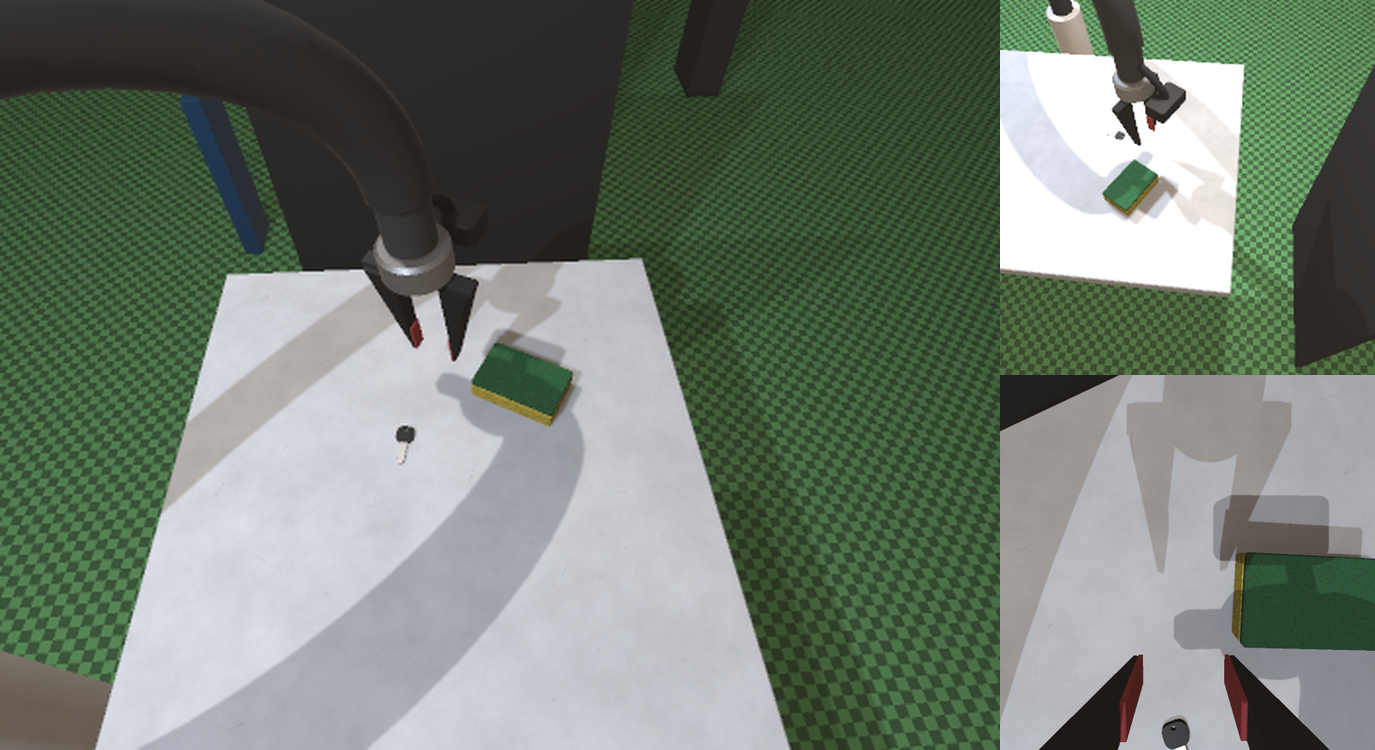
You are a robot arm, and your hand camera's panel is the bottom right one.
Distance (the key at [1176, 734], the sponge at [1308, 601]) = 0.14m.
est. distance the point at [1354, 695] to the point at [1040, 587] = 0.26m.
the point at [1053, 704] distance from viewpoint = 0.17m.
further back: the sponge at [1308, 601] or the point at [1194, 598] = The point at [1194, 598].
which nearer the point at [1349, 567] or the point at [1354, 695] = The point at [1349, 567].
